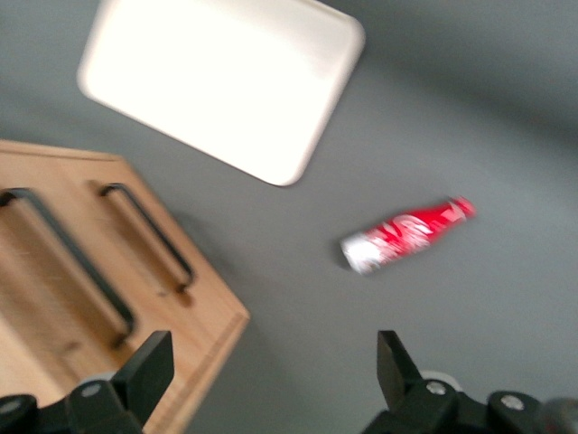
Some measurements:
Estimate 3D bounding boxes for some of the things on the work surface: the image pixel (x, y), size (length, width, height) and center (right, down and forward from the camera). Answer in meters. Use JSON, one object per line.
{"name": "red soda bottle", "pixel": [408, 233], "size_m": [0.200, 0.057, 0.039], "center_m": [0.179, 0.022, 0.516]}

